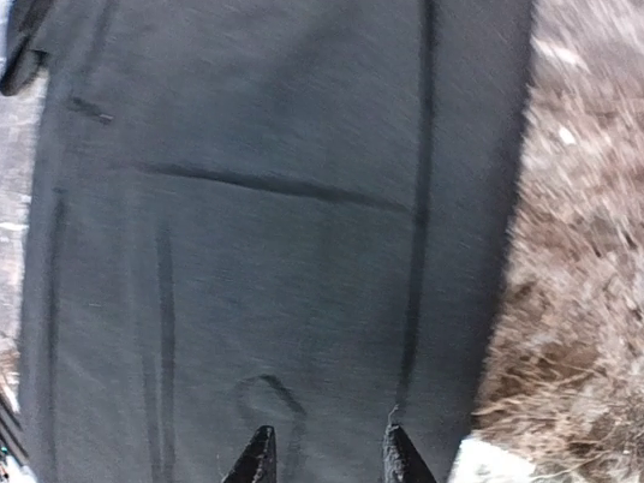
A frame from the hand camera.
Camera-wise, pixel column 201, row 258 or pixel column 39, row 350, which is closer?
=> That would be pixel column 201, row 258.
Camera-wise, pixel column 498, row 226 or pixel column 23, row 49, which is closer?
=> That would be pixel column 498, row 226.
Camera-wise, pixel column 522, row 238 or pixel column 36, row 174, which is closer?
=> That would be pixel column 522, row 238.
